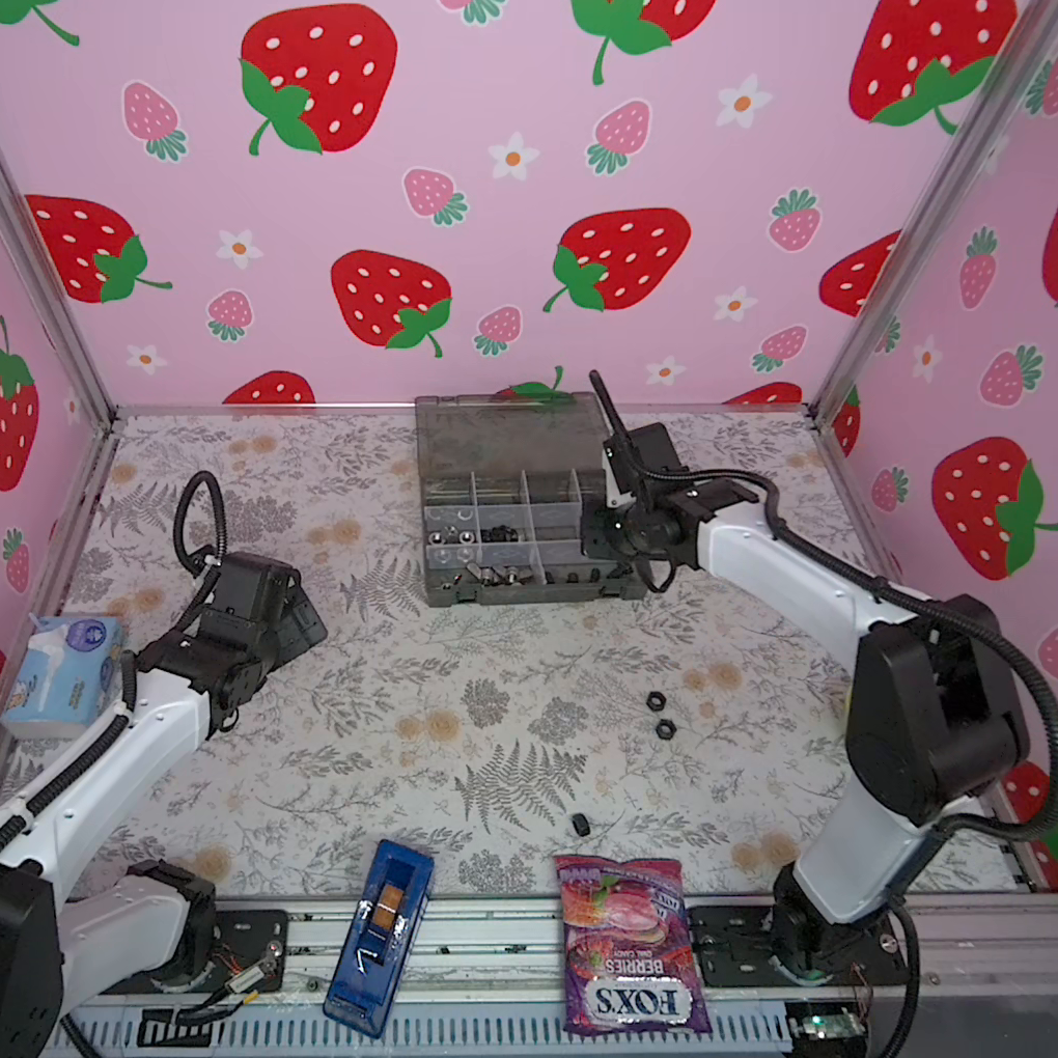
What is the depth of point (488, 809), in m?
0.843
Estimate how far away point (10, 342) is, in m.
1.006
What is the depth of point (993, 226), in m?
0.914
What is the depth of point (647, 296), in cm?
111.1
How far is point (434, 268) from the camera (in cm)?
107.6
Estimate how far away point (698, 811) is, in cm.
84.4
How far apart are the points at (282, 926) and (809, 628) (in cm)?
58.8
